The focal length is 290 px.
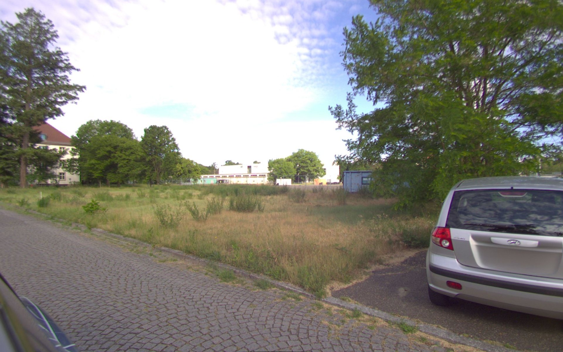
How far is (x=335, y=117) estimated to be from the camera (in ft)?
33.8

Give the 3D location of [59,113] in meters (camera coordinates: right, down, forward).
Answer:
(-35.62, -9.86, 47.96)

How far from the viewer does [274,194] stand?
70.8 ft

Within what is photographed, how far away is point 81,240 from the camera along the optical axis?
25.2ft

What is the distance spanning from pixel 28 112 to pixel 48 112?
377cm

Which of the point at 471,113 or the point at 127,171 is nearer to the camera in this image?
the point at 471,113

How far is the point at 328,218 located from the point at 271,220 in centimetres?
191

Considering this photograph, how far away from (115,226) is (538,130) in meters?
13.6

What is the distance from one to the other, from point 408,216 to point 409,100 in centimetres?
303

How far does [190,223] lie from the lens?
33.4ft

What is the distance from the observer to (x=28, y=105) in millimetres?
48517

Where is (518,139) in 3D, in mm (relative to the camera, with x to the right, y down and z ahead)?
(5404, -779, 6540)

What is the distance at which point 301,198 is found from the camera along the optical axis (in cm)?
1691

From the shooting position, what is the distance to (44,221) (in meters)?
12.1

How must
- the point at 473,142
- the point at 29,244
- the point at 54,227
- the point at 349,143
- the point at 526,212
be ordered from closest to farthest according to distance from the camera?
the point at 526,212 → the point at 473,142 → the point at 29,244 → the point at 349,143 → the point at 54,227

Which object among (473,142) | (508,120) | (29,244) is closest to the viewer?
(508,120)

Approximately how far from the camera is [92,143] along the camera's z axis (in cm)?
6109

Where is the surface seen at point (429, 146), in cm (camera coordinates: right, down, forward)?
(497, -89, 956)

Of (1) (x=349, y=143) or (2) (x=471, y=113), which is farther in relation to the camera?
(1) (x=349, y=143)

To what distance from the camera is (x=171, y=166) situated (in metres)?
52.1

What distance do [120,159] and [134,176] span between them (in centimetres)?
437

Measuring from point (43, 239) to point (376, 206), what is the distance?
33.3ft

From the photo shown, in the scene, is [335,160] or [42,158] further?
[42,158]
